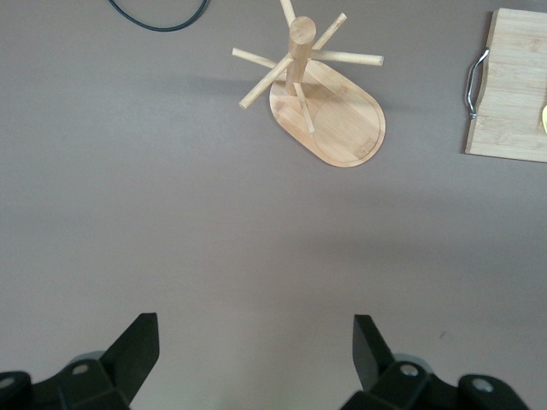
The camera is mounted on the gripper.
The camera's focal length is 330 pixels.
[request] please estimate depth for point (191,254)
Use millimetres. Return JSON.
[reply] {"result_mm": 632}
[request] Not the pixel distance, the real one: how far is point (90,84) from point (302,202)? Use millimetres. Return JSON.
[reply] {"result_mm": 433}
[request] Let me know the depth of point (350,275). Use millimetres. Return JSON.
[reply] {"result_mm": 637}
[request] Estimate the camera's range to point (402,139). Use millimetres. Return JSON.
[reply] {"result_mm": 595}
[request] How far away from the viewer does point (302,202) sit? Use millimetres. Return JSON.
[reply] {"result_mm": 615}
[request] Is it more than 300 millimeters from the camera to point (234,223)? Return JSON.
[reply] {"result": true}
